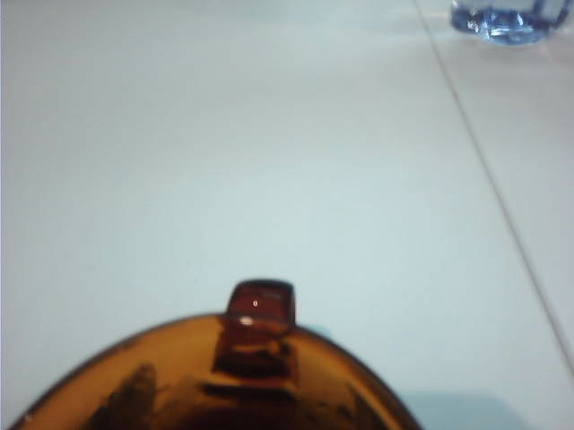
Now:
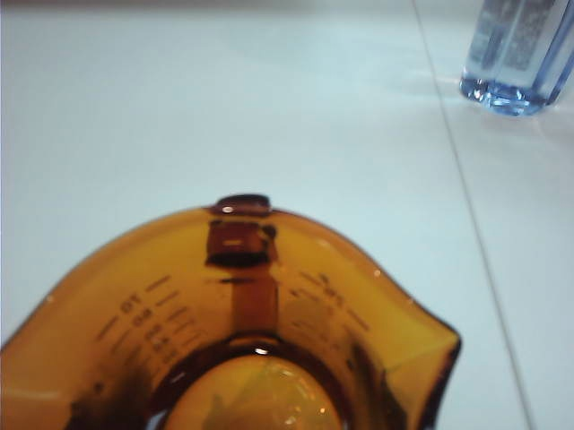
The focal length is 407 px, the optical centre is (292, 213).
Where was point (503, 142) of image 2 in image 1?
[509, 76]
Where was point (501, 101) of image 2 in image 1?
[501, 30]
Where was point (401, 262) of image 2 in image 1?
[401, 229]
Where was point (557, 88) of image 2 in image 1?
[565, 9]
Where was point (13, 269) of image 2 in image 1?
out of view
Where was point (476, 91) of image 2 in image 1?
[470, 22]
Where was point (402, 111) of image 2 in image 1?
[386, 54]
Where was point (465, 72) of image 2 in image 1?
[455, 3]
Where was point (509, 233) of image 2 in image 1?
[530, 179]
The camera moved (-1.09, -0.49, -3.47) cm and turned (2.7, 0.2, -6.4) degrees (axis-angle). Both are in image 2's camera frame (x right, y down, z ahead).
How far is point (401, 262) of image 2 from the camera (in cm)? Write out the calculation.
In image 1: (401, 229)
Lens distortion: small
With the camera's turn undone = (401, 229) rotated by (-2.7, -0.2, 6.4) degrees = (396, 260)
Shift in x = 396 - 401 = -5 px, too small to triangulate
Depth ~ 18.5 cm
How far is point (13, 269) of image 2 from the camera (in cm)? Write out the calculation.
In image 1: out of view, so can't triangulate
Depth ~ 18.5 cm
